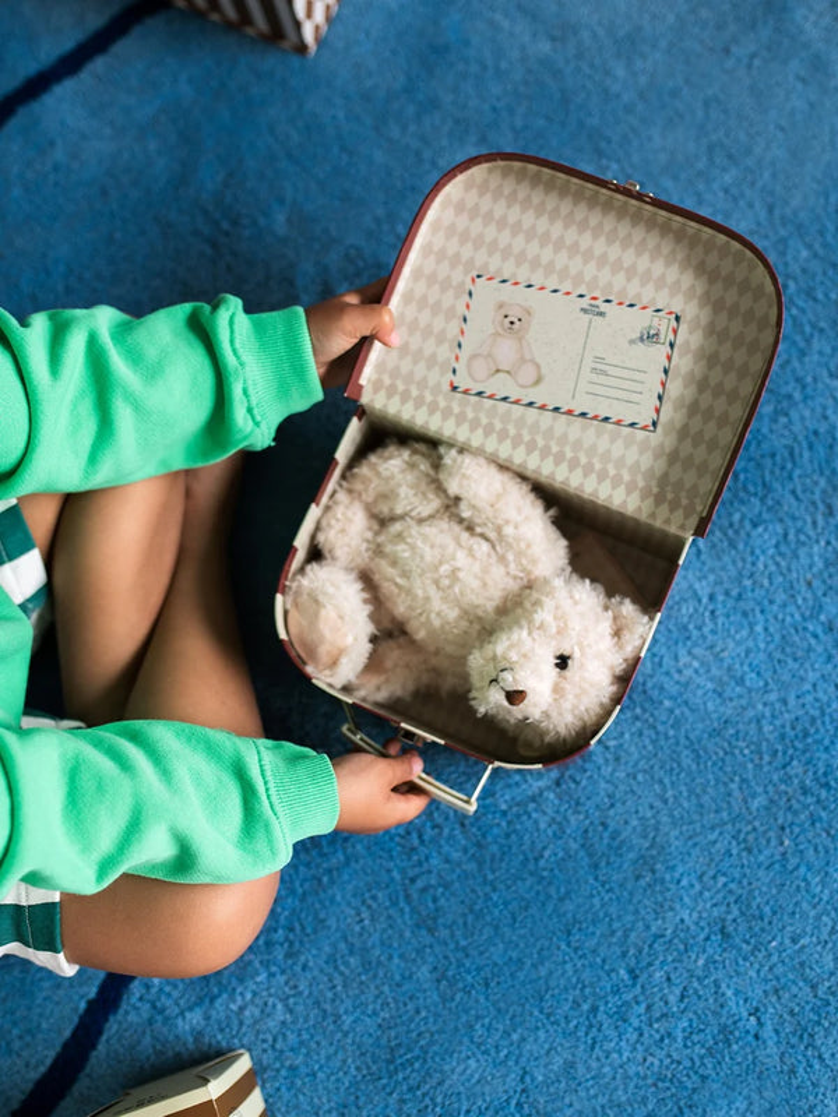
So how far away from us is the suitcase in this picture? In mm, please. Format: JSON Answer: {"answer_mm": 843}
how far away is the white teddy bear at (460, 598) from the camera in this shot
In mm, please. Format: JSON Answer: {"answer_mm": 859}
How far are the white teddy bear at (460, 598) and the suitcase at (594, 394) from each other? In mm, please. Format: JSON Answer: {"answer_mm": 147}
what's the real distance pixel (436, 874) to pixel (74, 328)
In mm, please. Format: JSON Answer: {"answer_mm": 428}
